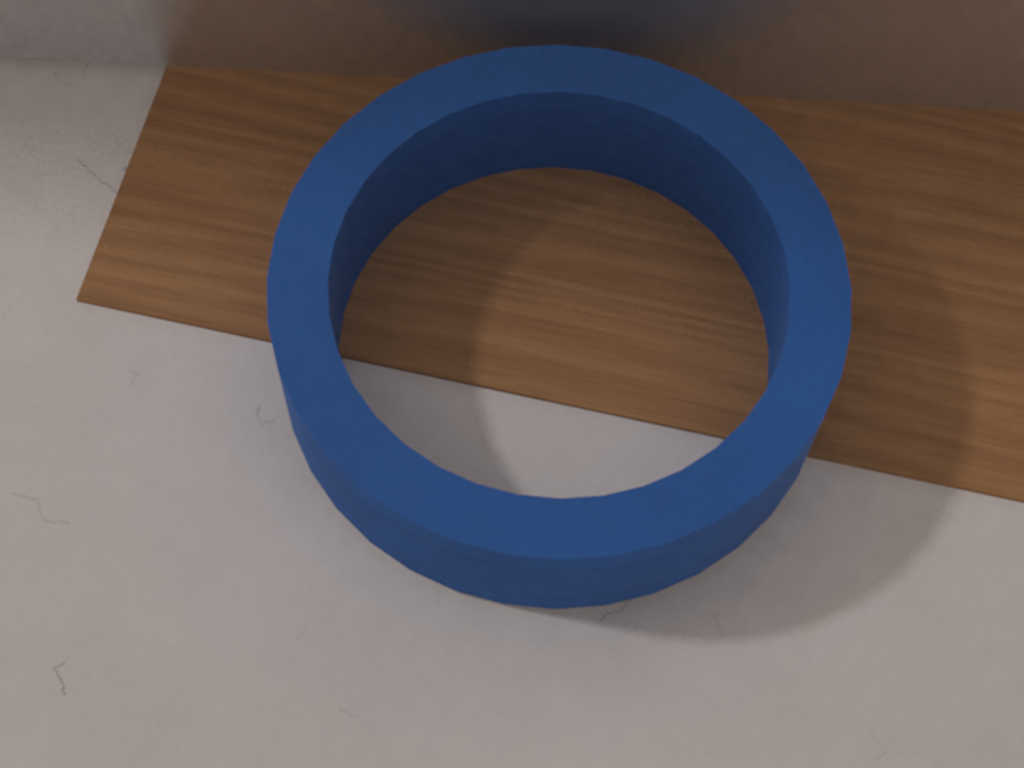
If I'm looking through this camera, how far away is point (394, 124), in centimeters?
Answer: Roughly 29.3 cm from the viewpoint.
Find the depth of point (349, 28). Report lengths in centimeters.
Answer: The depth is 31.3 cm.
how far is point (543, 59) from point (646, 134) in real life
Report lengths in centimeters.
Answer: It's about 2.2 cm.
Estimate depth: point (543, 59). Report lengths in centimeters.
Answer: 29.9 cm or so.
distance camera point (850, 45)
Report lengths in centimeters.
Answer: Estimated at 31.0 cm.
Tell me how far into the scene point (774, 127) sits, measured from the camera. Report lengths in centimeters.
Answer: Its depth is about 32.2 cm.
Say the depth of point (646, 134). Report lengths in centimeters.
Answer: 30.1 cm, roughly.
